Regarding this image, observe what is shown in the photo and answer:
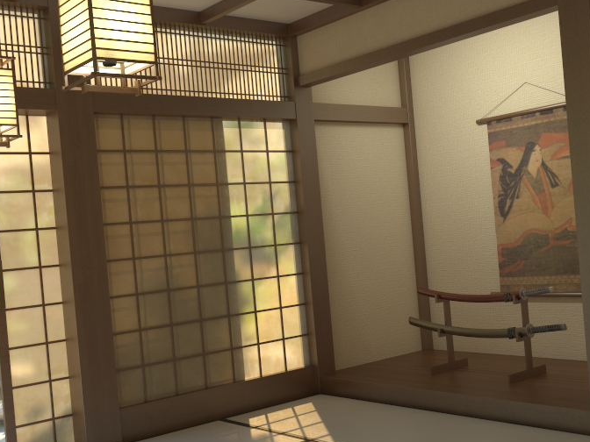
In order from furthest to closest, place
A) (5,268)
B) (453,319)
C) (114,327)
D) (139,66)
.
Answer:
(453,319) → (114,327) → (5,268) → (139,66)

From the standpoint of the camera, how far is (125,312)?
528 cm

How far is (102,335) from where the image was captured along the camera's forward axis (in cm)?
505

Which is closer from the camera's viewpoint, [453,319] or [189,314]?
[189,314]

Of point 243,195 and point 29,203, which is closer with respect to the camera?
point 29,203

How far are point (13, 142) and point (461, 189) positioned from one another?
3797 mm

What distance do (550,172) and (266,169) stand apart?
2.23 metres

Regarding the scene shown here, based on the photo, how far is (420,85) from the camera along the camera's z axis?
7166 millimetres

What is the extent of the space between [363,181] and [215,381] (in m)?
2.25

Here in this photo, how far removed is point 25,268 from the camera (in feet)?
16.2

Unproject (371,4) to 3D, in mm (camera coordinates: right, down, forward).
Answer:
(548, -1552, 5672)

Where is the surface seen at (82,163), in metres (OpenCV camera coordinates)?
(-1.39, -0.38, 5.05)

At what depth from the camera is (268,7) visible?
5.83m

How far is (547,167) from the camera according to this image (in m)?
6.24

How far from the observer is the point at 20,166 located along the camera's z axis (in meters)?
4.98

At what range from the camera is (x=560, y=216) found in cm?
617

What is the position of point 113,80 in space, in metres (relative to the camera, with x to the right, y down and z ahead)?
(-1.25, -0.97, 5.35)

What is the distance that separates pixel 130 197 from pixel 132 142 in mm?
390

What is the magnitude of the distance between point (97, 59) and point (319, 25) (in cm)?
401

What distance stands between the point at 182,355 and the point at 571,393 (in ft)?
8.62

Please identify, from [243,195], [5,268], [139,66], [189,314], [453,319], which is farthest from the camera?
[453,319]

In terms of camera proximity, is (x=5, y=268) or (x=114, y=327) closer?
(x=5, y=268)

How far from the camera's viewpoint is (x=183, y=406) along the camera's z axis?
5471 mm
